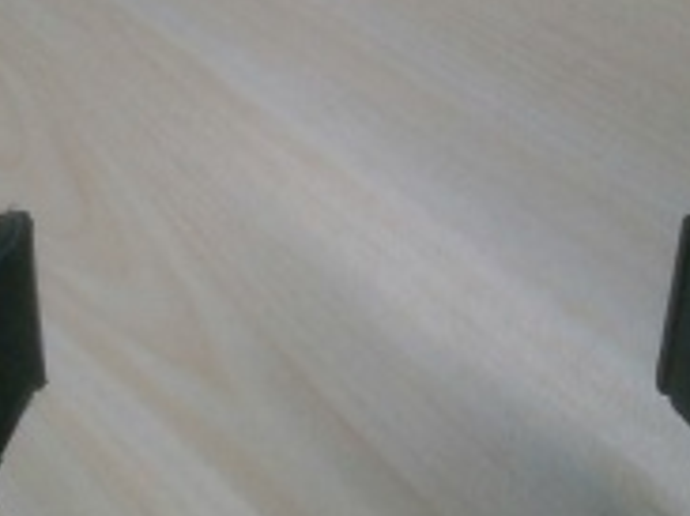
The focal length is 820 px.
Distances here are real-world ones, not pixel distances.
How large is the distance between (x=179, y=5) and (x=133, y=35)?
1.4 centimetres

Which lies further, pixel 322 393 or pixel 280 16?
pixel 280 16

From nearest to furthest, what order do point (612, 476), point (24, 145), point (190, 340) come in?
point (612, 476) → point (190, 340) → point (24, 145)

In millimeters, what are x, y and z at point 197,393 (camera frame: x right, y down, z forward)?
(-28, 25, 154)

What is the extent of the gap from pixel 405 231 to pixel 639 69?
0.057 m

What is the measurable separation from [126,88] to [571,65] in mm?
102

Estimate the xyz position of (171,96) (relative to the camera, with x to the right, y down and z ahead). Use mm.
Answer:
(-41, -38, 188)

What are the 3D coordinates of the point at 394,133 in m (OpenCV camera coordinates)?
(0.010, -0.026, 0.170)

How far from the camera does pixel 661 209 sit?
0.151 metres

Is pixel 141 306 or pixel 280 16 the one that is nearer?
pixel 141 306

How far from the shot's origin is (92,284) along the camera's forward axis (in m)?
0.170

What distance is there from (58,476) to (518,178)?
0.103 m

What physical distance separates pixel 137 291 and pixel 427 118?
70mm

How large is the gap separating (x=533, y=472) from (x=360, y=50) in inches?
3.80

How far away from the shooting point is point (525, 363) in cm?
14.3

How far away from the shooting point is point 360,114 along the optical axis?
0.174 m

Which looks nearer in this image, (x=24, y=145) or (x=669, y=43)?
(x=669, y=43)

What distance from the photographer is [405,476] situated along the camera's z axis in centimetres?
13.9

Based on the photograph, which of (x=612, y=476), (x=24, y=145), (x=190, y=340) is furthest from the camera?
(x=24, y=145)

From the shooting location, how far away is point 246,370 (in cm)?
15.4

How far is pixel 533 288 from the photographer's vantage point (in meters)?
0.149

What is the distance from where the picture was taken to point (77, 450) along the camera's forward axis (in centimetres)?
15.3

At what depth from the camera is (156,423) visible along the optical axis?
152mm
